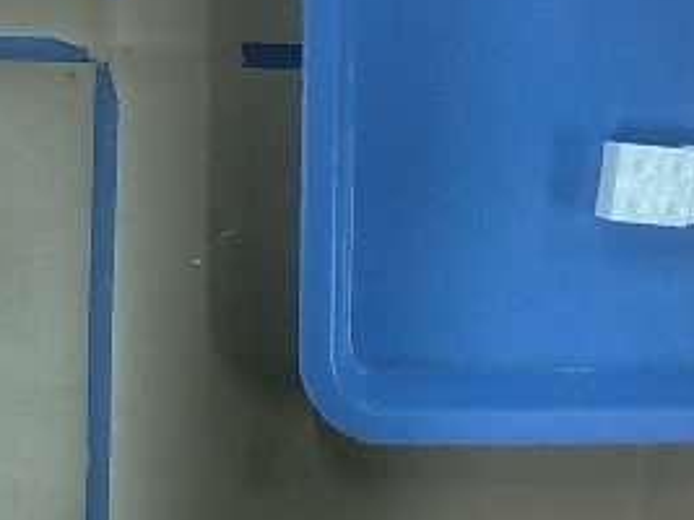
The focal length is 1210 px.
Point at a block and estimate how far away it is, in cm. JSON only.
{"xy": [643, 178], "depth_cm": 49.2}
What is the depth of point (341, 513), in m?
0.532
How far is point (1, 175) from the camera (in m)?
0.508
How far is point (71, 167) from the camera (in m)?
0.508
